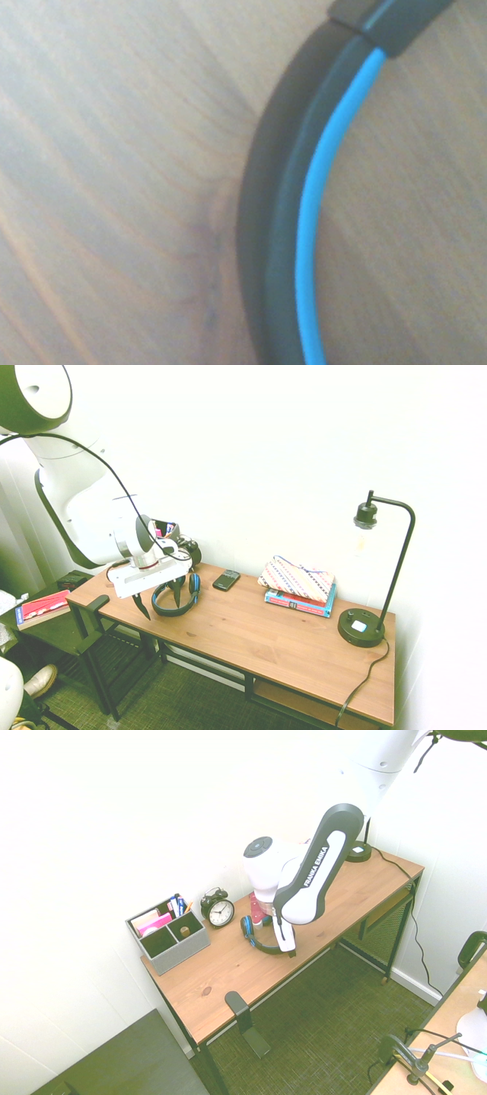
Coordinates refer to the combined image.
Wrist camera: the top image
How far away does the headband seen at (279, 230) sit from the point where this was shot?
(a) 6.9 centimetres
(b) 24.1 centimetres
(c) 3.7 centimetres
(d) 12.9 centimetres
(d) 12.9 centimetres
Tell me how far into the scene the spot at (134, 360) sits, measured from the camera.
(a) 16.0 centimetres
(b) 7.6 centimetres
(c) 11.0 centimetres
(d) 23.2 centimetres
(a) 16.0 centimetres
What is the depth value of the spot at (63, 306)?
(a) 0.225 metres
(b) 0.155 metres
(b) 0.155 metres
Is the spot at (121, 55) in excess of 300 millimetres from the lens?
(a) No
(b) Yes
(a) No
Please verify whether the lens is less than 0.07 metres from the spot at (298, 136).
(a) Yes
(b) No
(b) No
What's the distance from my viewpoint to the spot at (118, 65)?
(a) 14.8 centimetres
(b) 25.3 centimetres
(a) 14.8 centimetres
